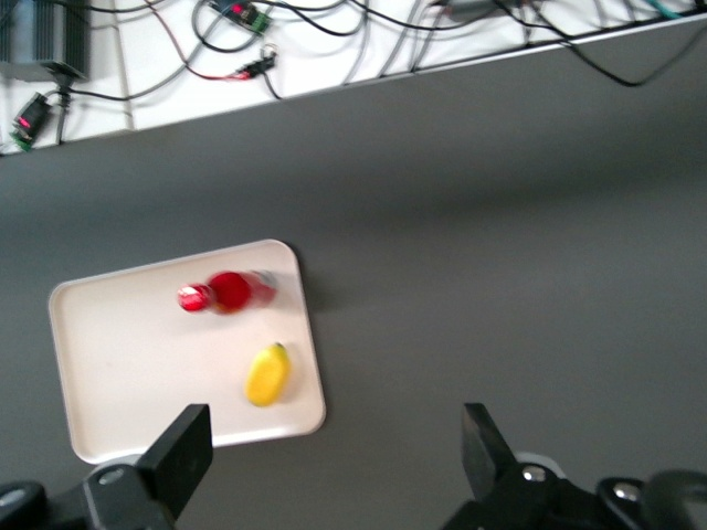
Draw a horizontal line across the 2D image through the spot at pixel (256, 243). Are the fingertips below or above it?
below

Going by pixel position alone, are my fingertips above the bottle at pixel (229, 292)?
no

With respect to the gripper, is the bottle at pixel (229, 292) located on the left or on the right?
left

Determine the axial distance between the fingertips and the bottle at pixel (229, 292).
32.8 centimetres

